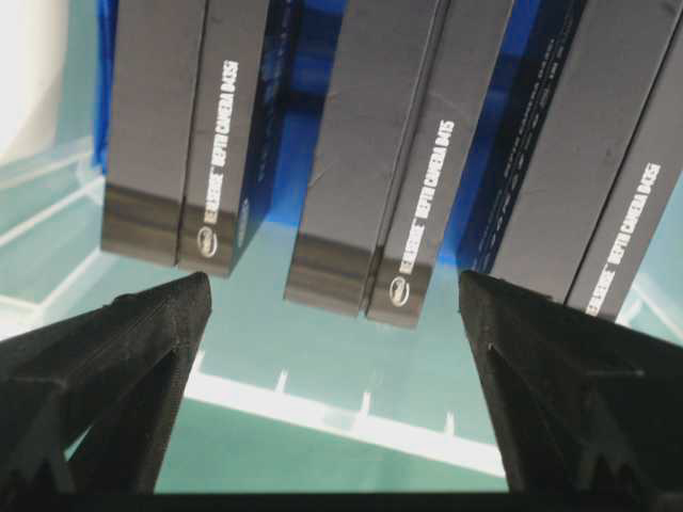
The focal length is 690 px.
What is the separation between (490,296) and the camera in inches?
5.27

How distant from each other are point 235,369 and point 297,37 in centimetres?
15.9

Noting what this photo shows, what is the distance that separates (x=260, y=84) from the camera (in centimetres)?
25.6

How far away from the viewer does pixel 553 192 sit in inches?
9.78

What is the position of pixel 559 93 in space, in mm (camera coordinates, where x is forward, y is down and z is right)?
(236, -59, 76)

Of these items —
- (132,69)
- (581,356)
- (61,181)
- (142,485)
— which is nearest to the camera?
(581,356)

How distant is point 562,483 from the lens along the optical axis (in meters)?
0.115

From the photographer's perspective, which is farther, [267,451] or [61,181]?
[267,451]

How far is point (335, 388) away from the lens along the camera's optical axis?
0.252m

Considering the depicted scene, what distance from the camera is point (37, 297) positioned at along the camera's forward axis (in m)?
0.266

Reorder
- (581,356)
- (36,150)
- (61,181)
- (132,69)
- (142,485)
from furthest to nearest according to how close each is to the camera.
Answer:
(61,181) → (36,150) → (132,69) → (142,485) → (581,356)

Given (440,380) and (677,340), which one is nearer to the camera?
(440,380)

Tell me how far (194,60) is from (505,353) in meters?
0.168

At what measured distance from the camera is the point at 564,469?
116 millimetres

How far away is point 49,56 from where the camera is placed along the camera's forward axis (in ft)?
0.944

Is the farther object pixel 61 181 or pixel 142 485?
pixel 61 181

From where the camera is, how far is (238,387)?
9.64 inches

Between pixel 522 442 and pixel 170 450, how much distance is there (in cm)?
36.8

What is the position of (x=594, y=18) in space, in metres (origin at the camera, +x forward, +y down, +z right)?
(0.227, -0.081, 0.084)

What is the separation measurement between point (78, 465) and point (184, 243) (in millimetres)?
159

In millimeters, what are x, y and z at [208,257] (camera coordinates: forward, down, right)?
(272, -3, -50)

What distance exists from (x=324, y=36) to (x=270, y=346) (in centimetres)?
15.0

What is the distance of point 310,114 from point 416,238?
0.357 feet
